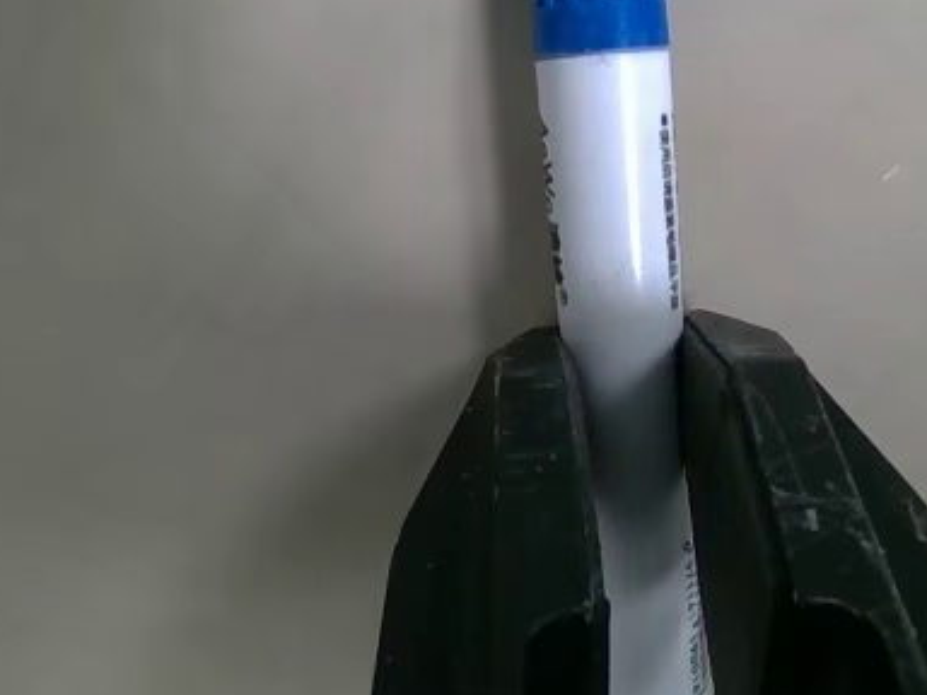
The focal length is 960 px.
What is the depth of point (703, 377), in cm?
8.8
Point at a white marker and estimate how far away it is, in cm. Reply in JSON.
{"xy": [602, 25], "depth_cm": 9.1}
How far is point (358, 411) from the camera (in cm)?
11.7
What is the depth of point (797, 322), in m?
0.116
